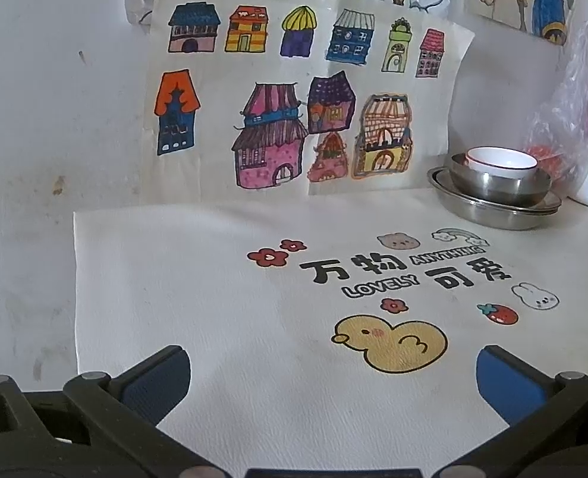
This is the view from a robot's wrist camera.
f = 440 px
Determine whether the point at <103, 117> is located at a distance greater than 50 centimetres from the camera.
no
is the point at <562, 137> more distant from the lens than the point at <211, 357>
yes
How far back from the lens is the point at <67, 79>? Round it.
35 centimetres
